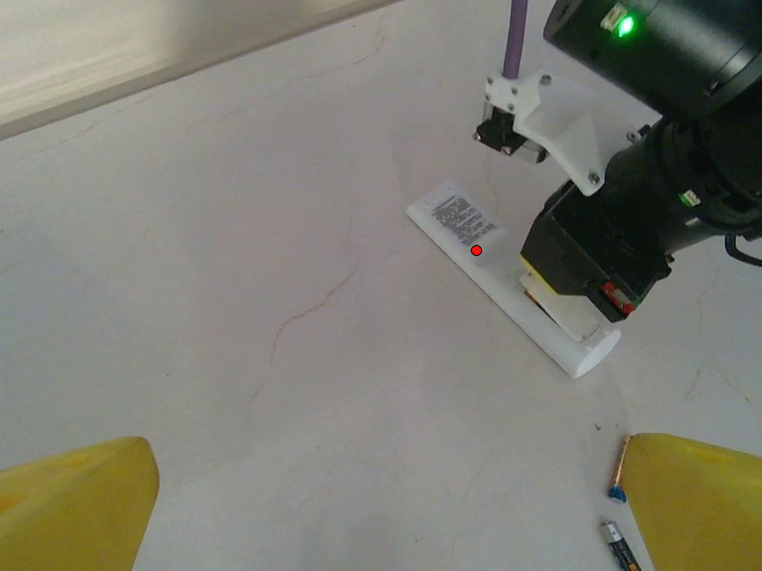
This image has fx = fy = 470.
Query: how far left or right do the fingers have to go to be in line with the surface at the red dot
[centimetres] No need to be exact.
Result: 7 right
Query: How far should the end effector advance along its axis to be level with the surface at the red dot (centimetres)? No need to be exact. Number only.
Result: 28
